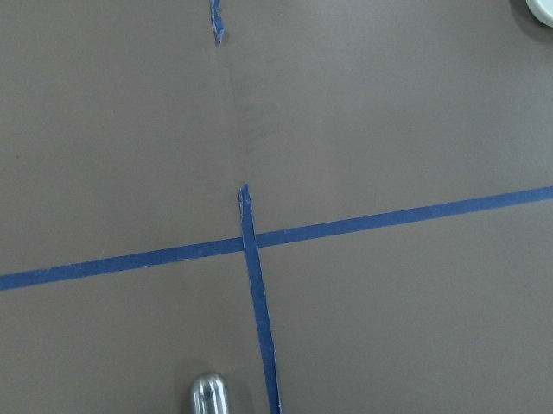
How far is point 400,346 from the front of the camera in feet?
0.943

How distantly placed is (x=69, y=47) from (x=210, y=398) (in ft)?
0.837

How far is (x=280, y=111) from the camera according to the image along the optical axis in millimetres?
295

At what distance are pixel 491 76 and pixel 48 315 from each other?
0.370m

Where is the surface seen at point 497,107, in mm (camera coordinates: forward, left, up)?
(320, -176, 82)

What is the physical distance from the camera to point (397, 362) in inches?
11.25

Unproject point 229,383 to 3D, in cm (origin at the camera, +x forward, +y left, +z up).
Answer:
(26.9, 3.2, -11.7)

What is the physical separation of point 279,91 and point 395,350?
0.673 ft

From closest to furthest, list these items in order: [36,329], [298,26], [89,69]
1. [36,329]
2. [89,69]
3. [298,26]

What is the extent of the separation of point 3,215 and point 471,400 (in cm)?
34.7

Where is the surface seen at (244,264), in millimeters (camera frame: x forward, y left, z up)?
(279, 23, -38)

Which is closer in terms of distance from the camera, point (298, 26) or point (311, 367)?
point (311, 367)

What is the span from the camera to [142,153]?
0.277 meters

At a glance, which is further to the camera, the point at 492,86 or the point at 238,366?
the point at 492,86

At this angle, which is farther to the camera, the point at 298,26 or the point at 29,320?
the point at 298,26

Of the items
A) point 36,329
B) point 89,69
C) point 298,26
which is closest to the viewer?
point 36,329

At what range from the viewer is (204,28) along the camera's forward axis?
0.293m

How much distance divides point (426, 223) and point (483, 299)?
7.1cm

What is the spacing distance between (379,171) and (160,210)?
161 mm

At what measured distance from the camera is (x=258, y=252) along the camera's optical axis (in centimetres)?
28.1

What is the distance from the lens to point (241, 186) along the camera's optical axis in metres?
0.284

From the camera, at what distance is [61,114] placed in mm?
273

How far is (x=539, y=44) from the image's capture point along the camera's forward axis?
33.3cm
